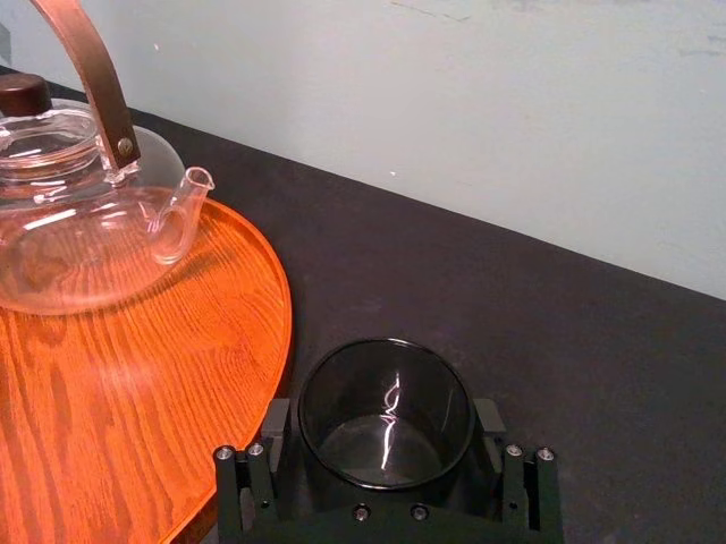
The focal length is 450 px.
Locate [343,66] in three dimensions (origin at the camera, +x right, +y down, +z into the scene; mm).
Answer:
(-19, -177, 370)

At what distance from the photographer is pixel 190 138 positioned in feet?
1.603

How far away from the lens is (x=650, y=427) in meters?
0.233

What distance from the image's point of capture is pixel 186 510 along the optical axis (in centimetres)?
19.0

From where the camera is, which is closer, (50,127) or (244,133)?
(50,127)

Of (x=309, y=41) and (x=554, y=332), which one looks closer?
(x=554, y=332)

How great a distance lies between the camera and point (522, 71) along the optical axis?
304 millimetres

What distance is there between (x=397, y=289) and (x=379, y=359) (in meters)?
0.108

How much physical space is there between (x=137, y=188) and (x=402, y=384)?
0.184m

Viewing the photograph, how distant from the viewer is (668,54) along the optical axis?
0.261 meters

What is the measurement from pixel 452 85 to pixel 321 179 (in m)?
0.151

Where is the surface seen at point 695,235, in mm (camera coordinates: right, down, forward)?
(230, -31, 308)

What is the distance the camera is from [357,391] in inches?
8.45

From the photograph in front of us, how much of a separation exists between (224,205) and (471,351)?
22.1cm

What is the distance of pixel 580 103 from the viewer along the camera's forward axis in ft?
0.977

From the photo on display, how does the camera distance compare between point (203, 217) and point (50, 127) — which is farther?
point (203, 217)

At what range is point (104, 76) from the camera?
0.216 m
